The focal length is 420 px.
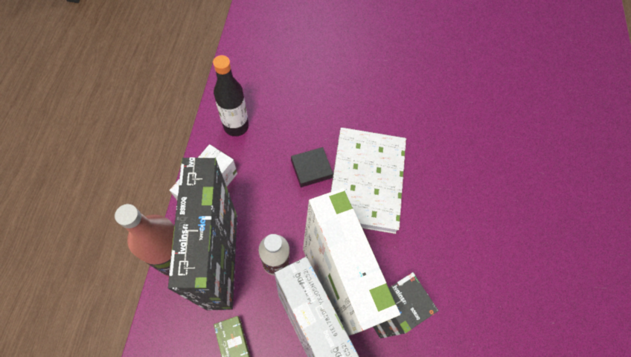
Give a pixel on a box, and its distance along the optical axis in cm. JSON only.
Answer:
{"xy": [408, 306], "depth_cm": 64.8}

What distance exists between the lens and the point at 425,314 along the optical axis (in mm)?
645

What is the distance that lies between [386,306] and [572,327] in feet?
1.766

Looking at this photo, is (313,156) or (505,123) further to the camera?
(505,123)

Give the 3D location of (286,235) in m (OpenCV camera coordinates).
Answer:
(-0.063, 0.121, 0.884)

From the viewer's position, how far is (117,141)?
1693mm

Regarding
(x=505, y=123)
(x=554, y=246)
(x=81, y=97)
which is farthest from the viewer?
(x=81, y=97)

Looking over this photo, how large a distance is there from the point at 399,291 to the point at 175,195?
480 mm

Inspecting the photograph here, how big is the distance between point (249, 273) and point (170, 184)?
91.4cm

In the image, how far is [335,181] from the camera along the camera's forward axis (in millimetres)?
909

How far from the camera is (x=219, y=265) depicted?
66.6 centimetres

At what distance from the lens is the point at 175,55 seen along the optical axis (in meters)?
1.879

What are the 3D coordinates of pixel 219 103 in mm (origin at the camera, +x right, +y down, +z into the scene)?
(-198, -155, 852)

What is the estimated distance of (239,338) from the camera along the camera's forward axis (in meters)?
0.762

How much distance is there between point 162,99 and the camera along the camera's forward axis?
178.4cm

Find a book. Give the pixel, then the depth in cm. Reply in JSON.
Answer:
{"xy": [371, 177], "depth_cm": 91.8}

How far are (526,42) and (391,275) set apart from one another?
76.4 centimetres

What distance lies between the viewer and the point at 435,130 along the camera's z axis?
3.311ft

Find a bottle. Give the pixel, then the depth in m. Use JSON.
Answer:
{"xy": [229, 99], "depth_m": 0.837}

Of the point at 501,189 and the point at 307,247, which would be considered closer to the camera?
the point at 307,247
